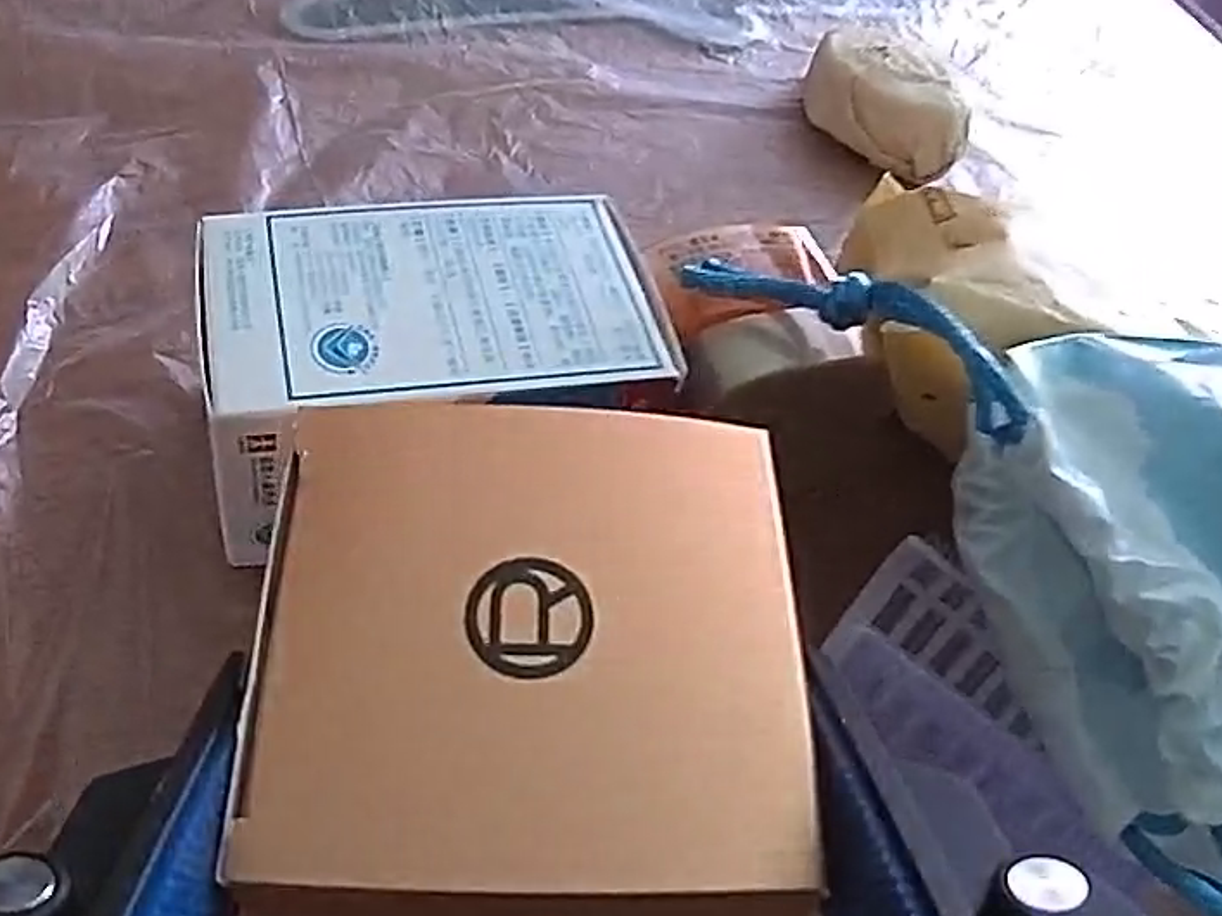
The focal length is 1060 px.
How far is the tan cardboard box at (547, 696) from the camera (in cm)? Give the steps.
Actual span ~ 5.4 cm
Opposite edges: (250, 690), (804, 703)
Apparent span = sqrt((804 - 250)**2 + (703 - 690)**2) = 554 px
Distance = focal length * actual span / apparent span = 1060 * 5.4 / 554 = 10.3 cm
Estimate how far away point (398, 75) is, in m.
0.29
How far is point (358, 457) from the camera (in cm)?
11.7
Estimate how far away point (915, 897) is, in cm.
7.6
